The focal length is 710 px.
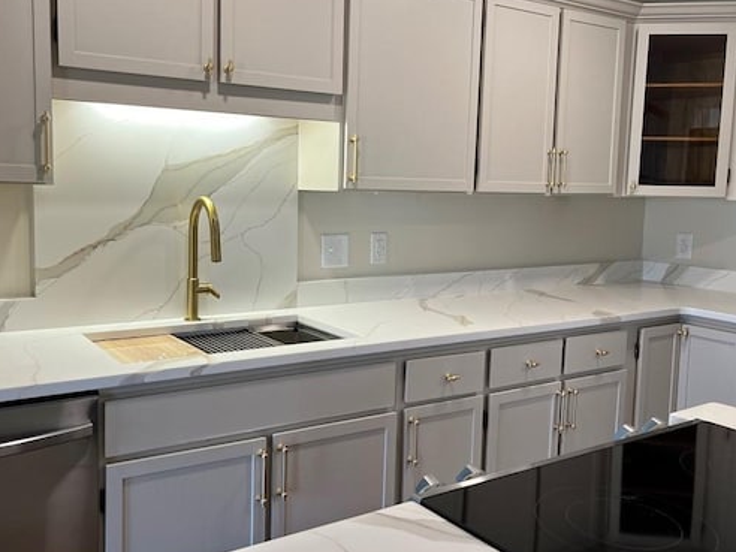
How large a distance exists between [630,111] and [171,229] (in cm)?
209

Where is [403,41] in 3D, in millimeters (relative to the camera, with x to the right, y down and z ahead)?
(121, -811, 2439)

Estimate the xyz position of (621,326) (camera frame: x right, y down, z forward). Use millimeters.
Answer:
(986, 197, 2831)

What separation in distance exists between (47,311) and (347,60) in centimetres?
124

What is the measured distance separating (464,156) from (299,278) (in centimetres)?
77

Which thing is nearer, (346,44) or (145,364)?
(145,364)

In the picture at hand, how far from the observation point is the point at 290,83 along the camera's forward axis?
219cm

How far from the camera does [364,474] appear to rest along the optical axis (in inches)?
86.0

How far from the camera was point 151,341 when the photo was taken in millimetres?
2212

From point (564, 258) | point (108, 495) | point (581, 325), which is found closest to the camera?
point (108, 495)

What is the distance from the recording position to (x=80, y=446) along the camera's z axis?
66.2 inches

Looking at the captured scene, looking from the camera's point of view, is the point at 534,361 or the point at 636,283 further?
the point at 636,283

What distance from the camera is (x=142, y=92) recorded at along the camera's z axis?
1955 millimetres

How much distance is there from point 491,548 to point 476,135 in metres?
1.98

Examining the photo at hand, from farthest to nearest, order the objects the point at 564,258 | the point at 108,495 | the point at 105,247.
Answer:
the point at 564,258
the point at 105,247
the point at 108,495

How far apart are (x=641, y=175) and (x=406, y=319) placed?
4.69 feet

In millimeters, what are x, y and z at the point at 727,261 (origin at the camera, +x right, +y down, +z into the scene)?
(1746, -75, 3548)

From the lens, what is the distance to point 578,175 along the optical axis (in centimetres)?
305

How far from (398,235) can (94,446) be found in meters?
1.59

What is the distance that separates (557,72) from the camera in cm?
289

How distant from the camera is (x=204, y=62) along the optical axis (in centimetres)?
202

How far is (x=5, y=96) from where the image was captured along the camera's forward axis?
5.72 ft

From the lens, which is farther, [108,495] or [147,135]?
[147,135]
